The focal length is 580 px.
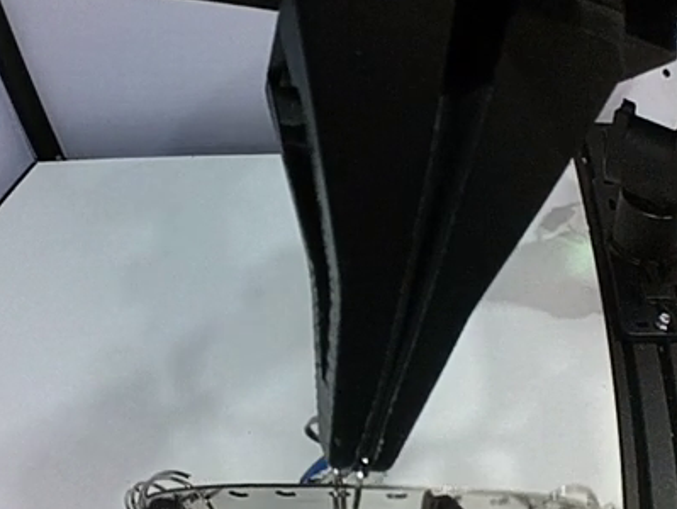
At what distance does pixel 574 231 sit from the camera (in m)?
0.518

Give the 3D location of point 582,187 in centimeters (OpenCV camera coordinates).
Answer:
(24.9, -6.4, 55.6)

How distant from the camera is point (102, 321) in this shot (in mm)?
510

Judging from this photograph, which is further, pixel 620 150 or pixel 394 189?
pixel 620 150

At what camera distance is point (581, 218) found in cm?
53.0

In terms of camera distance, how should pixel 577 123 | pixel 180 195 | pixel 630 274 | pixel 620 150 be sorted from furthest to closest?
pixel 180 195 > pixel 630 274 > pixel 620 150 > pixel 577 123

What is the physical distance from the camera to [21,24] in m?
0.652

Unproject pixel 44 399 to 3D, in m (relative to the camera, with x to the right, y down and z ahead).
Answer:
(-0.248, 0.129, 0.446)

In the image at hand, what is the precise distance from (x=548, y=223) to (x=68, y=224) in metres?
0.524

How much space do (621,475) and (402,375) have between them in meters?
0.337

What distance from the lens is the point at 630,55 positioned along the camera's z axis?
9.9 cm

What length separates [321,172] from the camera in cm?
7.7

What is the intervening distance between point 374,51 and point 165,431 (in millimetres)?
404

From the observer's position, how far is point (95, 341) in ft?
1.612

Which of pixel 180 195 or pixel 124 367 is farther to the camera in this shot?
pixel 180 195

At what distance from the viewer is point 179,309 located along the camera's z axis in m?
0.511

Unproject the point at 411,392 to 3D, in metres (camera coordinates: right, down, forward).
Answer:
(0.012, 0.023, 0.094)

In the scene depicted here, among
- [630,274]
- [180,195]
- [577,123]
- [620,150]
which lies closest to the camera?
[577,123]

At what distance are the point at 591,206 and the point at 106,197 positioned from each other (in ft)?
1.776

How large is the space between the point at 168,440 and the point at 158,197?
0.321 metres

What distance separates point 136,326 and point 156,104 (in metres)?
0.337

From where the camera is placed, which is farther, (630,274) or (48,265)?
(48,265)

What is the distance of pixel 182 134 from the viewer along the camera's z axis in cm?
73.6
